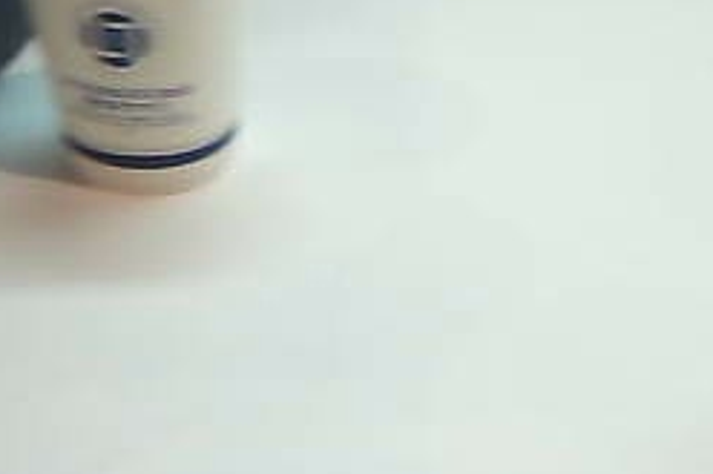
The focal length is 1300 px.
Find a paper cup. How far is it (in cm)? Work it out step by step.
Location: (153, 18)
Opposite edges: (33, 17), (239, 32)
Size in the image = sqrt((239 - 33)^2 + (32 - 17)^2) = 207 px
True size: about 5.7 cm
Distance = focal length * true size / size in the image = 1300 * 5.7 / 207 = 35.8 cm
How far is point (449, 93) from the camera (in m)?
0.47
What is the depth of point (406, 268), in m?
0.38
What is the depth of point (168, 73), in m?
0.38
